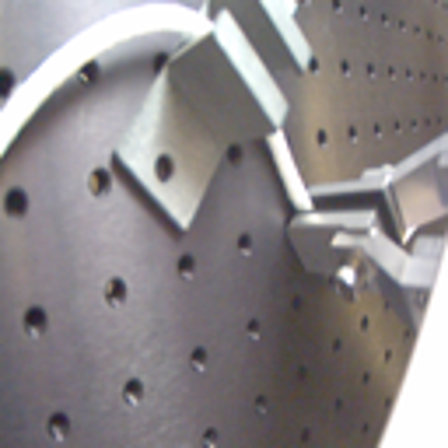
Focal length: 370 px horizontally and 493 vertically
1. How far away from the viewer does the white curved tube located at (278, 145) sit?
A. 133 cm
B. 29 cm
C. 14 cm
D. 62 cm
C
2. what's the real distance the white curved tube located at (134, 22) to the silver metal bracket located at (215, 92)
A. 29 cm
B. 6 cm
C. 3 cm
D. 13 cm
C
